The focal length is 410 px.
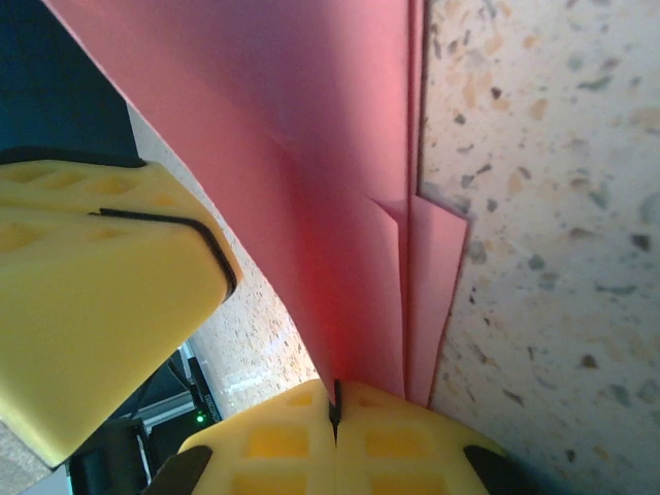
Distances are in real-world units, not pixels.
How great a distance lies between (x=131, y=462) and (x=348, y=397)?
410mm

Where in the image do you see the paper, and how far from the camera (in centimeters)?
(309, 155), 7.4 centimeters

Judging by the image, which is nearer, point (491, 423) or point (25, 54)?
point (491, 423)

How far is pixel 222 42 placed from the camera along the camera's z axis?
7.0 cm

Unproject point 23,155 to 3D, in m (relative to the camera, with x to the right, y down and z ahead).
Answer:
(-0.074, -0.023, 0.096)

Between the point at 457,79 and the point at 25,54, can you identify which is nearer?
the point at 457,79

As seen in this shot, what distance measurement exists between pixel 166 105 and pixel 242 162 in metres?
0.016

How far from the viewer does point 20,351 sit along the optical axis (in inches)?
2.21

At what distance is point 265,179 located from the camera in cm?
7.6

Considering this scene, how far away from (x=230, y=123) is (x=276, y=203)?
17mm

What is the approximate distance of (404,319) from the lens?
7.2cm

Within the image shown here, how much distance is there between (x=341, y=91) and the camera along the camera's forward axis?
64 millimetres

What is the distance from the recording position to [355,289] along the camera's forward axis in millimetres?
78

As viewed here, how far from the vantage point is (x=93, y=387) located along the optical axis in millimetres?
62

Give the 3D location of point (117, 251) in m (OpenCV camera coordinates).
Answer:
(-0.032, 0.000, 0.060)

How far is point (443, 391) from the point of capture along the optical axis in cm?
7.1

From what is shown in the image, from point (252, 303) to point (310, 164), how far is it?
0.379 feet

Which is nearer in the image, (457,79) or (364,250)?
(457,79)
